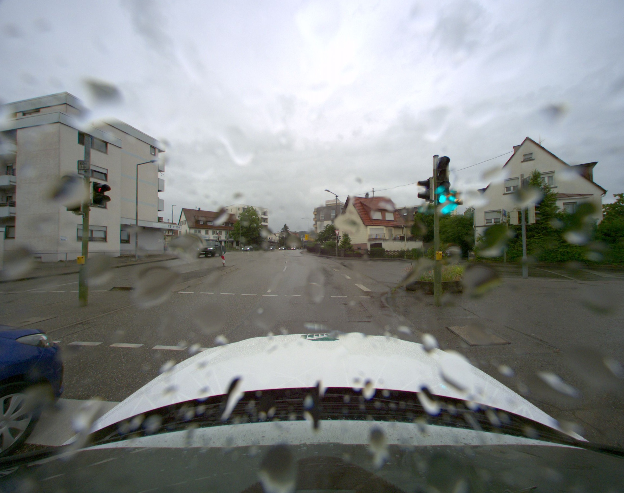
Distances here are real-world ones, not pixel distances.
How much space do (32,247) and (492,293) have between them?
3290 cm

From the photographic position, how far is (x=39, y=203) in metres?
20.5

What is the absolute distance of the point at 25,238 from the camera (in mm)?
20718

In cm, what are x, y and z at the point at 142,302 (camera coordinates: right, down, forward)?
(-461, 150, 619)

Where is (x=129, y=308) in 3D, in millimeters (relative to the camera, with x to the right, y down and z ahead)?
(-4496, 1504, 5627)

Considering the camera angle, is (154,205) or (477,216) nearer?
(477,216)

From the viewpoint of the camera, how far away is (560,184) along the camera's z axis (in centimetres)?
1959

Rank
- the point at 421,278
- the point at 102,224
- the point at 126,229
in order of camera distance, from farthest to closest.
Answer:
the point at 126,229 > the point at 102,224 > the point at 421,278

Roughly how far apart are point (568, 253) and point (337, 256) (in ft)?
69.5

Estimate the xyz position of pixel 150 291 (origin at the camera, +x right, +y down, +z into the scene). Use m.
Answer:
(-5.24, 1.45, 7.38)

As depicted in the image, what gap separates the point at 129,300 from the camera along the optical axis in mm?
6391

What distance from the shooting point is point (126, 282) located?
9.55m

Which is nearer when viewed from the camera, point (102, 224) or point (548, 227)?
point (548, 227)

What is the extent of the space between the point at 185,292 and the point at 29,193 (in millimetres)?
25796

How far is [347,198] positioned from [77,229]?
1217 inches

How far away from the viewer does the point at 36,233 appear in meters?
20.5

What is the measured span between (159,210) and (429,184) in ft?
119

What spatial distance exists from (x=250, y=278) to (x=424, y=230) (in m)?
35.7

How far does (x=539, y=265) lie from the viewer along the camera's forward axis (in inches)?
671

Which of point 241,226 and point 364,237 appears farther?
point 241,226

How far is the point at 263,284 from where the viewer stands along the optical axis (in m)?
9.21

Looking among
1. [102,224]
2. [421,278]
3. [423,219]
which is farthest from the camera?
[423,219]

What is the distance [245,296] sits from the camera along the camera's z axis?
23.3ft
